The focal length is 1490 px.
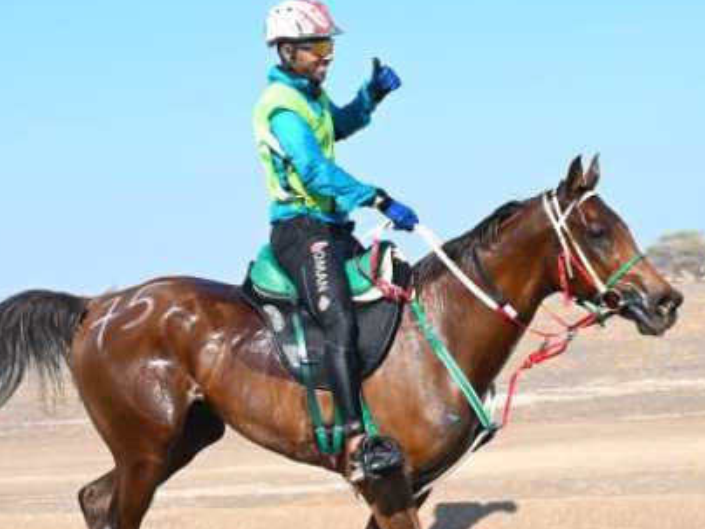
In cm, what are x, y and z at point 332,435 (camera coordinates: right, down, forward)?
(-10, 87, 757)

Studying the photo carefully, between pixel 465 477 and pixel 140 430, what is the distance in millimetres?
7865

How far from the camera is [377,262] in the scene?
7.75m

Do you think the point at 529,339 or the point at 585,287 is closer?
the point at 585,287

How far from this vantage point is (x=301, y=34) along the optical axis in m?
7.67

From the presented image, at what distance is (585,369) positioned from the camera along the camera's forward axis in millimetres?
29153

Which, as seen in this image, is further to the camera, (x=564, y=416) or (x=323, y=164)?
(x=564, y=416)

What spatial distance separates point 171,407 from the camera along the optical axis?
27.3ft

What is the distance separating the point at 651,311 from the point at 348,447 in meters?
1.66

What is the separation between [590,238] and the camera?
739 cm

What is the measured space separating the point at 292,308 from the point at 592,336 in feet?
88.8

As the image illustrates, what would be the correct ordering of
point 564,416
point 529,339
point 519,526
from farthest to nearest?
point 529,339
point 564,416
point 519,526

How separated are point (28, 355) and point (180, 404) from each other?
4.51 ft

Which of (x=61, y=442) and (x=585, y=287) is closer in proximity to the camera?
(x=585, y=287)

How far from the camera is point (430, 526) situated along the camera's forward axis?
37.5ft

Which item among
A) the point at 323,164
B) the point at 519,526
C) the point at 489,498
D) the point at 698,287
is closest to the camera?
the point at 323,164

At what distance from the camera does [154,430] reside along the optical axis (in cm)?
834

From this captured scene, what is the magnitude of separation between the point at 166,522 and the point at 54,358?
330 cm

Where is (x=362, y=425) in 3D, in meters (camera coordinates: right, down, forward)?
(0.05, 0.81, 7.49)

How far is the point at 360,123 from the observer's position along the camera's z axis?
8321mm

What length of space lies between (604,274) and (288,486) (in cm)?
918

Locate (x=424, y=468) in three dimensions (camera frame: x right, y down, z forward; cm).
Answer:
(36, 103, 745)

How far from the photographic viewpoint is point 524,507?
37.6ft
